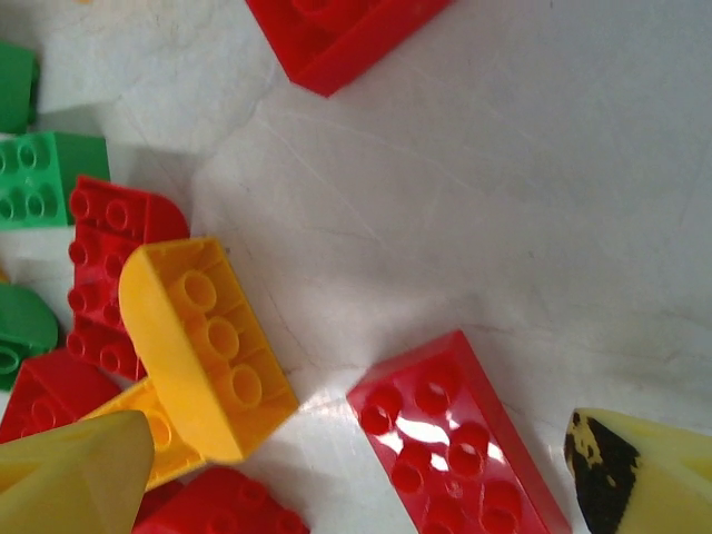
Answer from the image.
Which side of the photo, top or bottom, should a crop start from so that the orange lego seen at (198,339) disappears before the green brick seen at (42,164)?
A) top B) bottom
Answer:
B)
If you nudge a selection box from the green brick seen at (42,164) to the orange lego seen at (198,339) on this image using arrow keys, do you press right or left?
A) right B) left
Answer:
A)
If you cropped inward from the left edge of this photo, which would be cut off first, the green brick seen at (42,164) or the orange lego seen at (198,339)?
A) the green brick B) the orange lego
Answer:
A)
